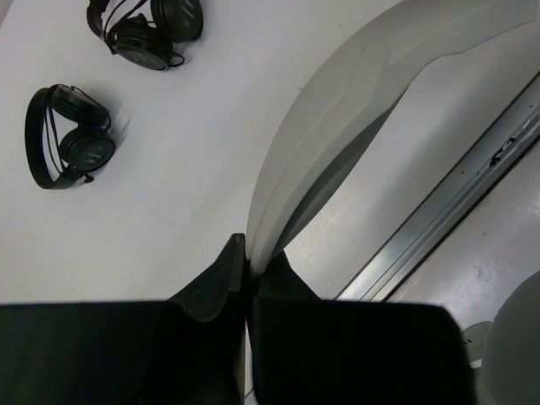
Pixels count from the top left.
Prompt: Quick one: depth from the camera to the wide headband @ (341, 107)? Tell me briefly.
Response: It's 0.092 m away.

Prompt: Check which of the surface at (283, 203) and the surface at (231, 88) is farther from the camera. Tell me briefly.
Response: The more distant is the surface at (231, 88).

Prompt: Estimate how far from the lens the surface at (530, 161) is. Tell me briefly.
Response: It's 0.327 m away.

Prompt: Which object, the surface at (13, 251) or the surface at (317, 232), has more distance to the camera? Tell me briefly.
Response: The farther one is the surface at (13, 251).

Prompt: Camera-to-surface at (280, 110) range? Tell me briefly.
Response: It's 0.416 m away.

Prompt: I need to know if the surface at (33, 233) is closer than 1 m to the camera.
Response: yep

